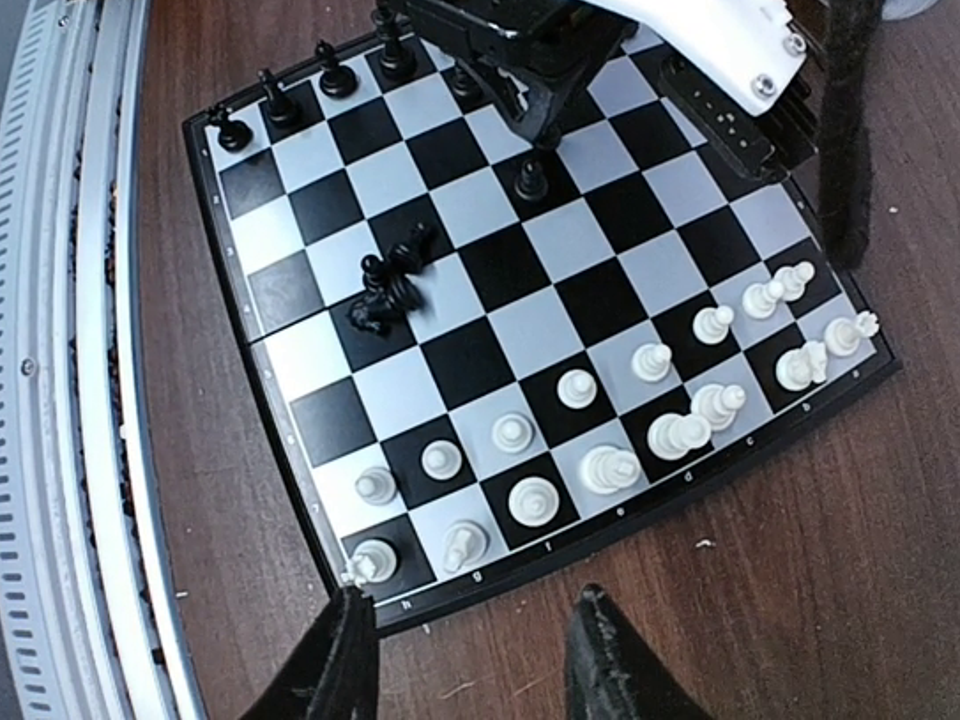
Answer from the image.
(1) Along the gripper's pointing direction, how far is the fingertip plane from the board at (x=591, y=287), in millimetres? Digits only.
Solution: 172
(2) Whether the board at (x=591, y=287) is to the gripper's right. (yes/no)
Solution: Yes
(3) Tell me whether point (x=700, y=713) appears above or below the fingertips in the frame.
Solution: Below
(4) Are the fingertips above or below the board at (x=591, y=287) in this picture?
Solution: Below
